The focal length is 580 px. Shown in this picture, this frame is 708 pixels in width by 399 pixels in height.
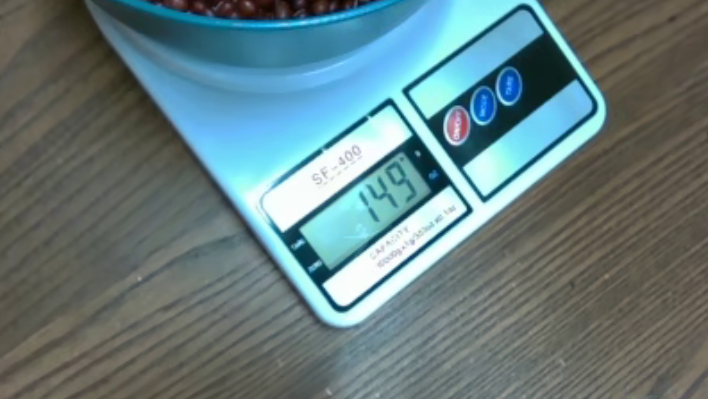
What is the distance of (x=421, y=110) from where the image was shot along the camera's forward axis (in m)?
0.23

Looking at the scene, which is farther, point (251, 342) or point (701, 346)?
point (701, 346)

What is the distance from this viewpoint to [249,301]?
0.23 meters

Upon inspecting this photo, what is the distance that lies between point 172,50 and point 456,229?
4.86 inches

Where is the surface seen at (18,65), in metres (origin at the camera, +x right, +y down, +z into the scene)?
(-0.139, -0.055, 0.242)

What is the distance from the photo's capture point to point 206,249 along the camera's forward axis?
0.23 metres

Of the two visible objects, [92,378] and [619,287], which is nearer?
[92,378]

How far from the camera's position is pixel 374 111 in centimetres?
23.2

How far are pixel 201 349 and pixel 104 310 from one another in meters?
0.04

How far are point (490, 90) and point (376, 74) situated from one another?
1.89 inches

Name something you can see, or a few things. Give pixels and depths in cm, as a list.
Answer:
- scale [387,188]: 22.9 cm

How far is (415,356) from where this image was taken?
23.3 cm

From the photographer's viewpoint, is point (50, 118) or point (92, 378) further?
point (50, 118)

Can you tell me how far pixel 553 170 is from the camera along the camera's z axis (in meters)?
0.26

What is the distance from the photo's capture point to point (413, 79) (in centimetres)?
23.6

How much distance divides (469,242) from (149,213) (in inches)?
5.22

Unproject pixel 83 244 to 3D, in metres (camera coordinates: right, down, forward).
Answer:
(-0.108, 0.018, 0.228)

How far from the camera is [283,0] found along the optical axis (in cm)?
20.6
